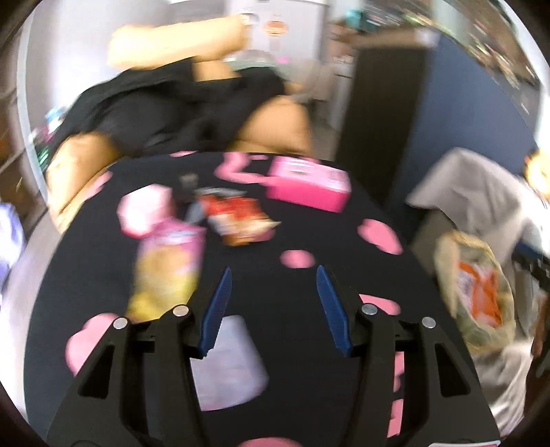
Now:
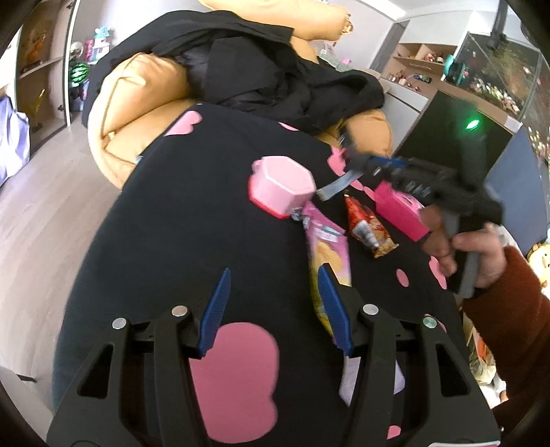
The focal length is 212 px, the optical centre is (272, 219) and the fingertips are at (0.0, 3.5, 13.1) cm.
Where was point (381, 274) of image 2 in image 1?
[267, 261]
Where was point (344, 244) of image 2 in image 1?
[199, 241]
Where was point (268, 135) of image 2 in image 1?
[154, 170]
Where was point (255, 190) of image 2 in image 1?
[127, 221]
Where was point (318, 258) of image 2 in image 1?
[154, 262]
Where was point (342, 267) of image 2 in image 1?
[190, 263]
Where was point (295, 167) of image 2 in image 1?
[154, 190]
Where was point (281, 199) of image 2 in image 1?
[140, 222]
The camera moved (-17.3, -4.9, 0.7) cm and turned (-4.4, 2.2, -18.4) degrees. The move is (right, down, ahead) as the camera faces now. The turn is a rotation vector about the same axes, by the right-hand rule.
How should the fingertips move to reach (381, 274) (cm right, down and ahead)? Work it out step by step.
Same point in image 1: (267, 261)
Lens distortion: too large to triangulate
Estimated depth ~ 22.9 cm
Right of the camera ~ 13.3 cm
Down from the camera ~ 6.8 cm
Offset = (right, down, depth) - fingertips = (13.3, 6.8, 22.9) - (0.0, 3.5, 13.1) = (13.3, 3.3, 9.8) cm
Would closing now pinch that exact spot? no
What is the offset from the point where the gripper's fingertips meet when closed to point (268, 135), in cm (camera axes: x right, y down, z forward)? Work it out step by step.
Same point in image 1: (154, 170)
Lens distortion: too large to triangulate
Estimated depth ~ 32.3 cm
Right of the camera ~ -0.6 cm
Down from the camera ~ -13.6 cm
Offset = (right, down, depth) - fingertips = (-0.6, -13.6, 32.3) - (0.0, 3.5, 13.1) = (-0.6, -17.1, 19.2) cm
Would closing now pinch that exact spot? no
